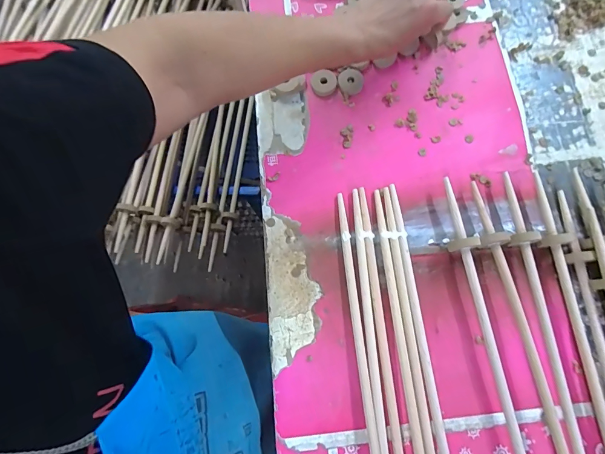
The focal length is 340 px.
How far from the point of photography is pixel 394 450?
0.355 m

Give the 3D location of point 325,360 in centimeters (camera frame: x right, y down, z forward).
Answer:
(2.6, 14.8, 38.1)

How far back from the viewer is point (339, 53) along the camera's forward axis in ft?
1.227

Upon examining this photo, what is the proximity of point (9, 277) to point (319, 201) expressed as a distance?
0.307 meters

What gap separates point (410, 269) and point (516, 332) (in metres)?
0.140

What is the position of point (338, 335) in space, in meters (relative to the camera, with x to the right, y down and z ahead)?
(0.042, 0.122, 0.386)

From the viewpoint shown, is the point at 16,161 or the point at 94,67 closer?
the point at 16,161

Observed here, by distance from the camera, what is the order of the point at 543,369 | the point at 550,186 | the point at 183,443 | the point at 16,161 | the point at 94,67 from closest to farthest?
the point at 16,161 → the point at 94,67 → the point at 183,443 → the point at 543,369 → the point at 550,186

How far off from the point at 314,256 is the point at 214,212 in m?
0.322

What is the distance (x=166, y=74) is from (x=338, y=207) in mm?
233

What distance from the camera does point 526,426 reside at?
1.168ft

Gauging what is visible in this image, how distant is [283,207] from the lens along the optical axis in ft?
1.411

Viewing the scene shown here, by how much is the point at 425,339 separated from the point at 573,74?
16.43 inches

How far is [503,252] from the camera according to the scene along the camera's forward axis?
0.406 metres

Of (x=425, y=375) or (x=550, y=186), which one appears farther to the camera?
(x=550, y=186)

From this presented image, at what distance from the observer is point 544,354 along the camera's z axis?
37.1 cm

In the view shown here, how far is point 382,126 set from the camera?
0.451 meters

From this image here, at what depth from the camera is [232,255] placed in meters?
1.086

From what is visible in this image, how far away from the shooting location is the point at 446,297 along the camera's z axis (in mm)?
394

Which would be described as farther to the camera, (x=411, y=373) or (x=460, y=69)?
(x=460, y=69)

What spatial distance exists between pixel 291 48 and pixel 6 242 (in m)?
0.280

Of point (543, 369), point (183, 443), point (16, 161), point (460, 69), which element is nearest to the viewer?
point (16, 161)

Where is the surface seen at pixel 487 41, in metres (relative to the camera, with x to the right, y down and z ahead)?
(0.261, -0.260, 0.469)
